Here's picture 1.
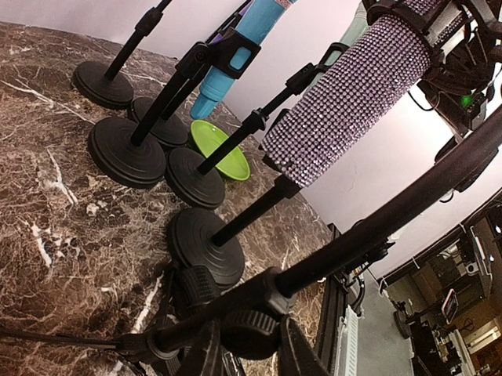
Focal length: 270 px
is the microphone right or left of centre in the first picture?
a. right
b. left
a
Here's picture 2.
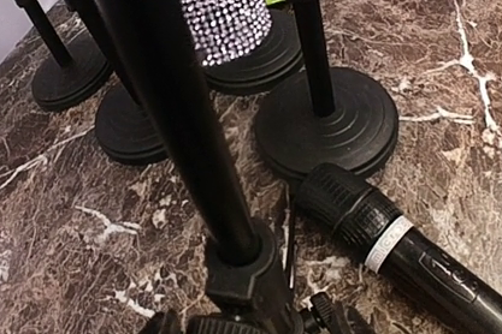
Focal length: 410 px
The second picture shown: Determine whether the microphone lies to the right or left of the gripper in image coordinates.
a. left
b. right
b
